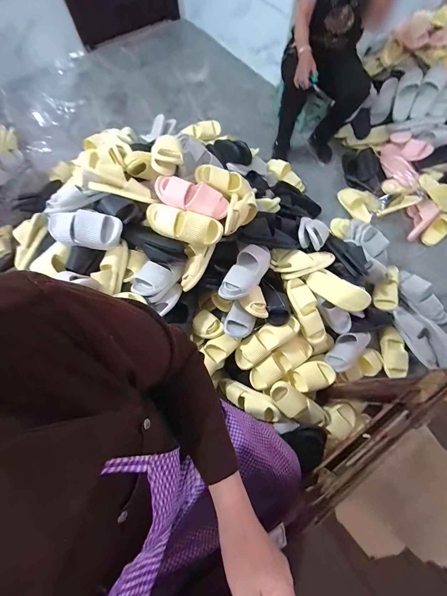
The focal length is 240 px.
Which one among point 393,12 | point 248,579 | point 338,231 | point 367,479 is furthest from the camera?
point 393,12

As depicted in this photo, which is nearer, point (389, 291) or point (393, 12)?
point (389, 291)

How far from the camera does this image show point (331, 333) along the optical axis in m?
1.28

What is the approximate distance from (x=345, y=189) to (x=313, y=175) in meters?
0.25

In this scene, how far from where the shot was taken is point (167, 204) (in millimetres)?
887

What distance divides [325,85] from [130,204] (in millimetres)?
1519

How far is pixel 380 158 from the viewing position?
4.836ft

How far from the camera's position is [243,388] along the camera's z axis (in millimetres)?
1001

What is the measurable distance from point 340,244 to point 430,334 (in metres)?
0.59

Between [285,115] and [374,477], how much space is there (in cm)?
179.0

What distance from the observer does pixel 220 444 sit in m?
0.32

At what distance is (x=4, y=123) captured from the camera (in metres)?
1.69

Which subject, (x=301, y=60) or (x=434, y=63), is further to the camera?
(x=434, y=63)

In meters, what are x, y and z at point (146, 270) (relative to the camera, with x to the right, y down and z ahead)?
(-0.287, -0.102, 0.899)

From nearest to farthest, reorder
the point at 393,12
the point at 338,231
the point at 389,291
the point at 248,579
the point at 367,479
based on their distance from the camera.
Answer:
the point at 248,579, the point at 367,479, the point at 389,291, the point at 338,231, the point at 393,12

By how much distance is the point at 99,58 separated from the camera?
5.988 feet

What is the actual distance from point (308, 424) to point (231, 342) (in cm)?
41.8

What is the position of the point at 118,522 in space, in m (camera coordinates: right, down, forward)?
(-0.087, 0.186, 0.201)

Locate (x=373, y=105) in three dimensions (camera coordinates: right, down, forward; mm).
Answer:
(964, -1237, 1558)

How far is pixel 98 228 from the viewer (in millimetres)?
803

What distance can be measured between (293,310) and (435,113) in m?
1.55

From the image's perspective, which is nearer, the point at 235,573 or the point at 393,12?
the point at 235,573

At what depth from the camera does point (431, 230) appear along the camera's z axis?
1.38m
